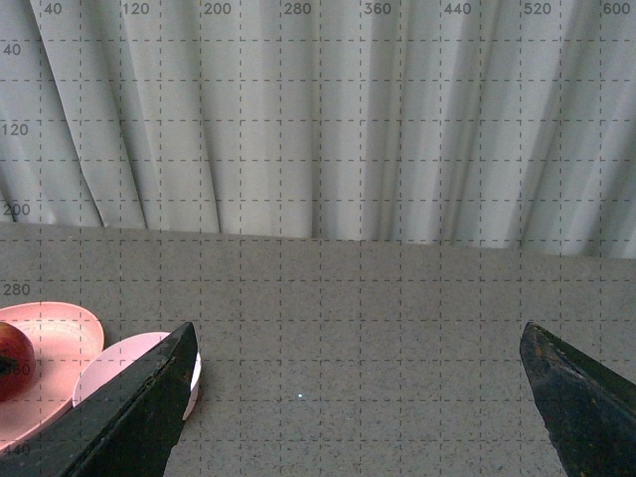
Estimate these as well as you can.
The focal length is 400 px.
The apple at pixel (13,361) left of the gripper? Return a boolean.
True
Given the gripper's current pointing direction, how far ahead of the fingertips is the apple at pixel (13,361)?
About 0.208 metres.
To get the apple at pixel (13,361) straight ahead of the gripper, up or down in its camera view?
Down.
